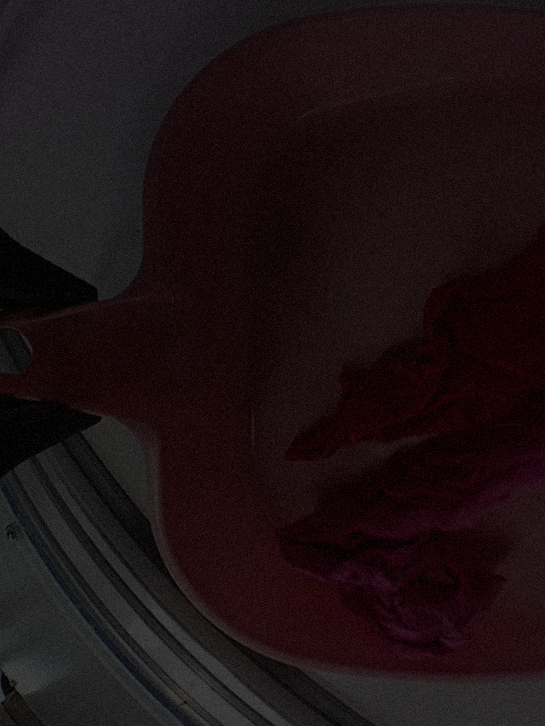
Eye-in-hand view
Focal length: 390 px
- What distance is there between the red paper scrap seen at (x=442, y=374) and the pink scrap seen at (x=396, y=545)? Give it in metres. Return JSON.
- {"value_m": 0.034}
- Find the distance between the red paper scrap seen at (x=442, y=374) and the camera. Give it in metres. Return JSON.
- {"value_m": 0.065}
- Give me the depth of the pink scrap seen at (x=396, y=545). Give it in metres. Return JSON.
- {"value_m": 0.067}
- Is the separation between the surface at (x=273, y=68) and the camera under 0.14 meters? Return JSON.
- {"value": true}
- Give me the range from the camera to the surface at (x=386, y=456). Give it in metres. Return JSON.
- {"value_m": 0.077}
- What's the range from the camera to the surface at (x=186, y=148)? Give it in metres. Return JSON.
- {"value_m": 0.072}
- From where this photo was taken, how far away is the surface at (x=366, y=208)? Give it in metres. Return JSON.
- {"value_m": 0.078}
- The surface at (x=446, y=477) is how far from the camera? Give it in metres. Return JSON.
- {"value_m": 0.064}
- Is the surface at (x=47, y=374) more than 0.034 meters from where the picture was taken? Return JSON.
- {"value": true}
